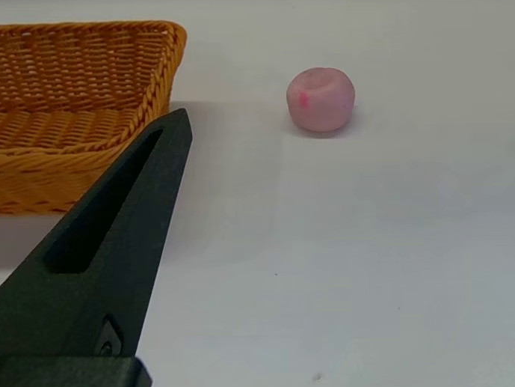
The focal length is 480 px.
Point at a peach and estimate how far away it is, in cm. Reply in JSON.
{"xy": [321, 100], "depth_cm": 40.1}
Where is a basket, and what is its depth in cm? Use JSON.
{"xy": [0, 93], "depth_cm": 45.4}
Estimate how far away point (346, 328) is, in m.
0.289
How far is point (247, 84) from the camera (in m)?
0.504
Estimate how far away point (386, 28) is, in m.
0.596
